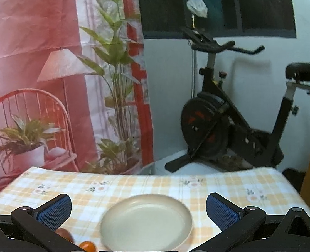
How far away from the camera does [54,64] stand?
0.763 metres

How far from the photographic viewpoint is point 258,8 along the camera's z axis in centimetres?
126.3

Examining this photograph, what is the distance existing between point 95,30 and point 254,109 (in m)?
1.177

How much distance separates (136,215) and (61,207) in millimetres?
377

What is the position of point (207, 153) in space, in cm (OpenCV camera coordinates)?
(40.4, 20.3, 153.7)

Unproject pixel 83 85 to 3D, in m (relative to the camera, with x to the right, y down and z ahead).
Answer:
(-0.316, -0.187, 0.886)

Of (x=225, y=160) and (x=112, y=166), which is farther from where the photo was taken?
(x=225, y=160)

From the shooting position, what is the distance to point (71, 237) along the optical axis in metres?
0.336

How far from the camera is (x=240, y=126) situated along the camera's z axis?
1076 millimetres

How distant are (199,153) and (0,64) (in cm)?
144.5

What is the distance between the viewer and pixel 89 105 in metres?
0.927

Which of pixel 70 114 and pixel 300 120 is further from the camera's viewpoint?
pixel 300 120

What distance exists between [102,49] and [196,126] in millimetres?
912

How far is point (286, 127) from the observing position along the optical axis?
1.226m

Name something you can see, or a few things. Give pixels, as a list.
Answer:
- orange fruit (88,247)
- brown fruit (64,234)

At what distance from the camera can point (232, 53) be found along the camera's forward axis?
1.454 meters

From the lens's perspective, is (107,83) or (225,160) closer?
(107,83)

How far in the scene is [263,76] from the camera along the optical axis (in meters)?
1.290
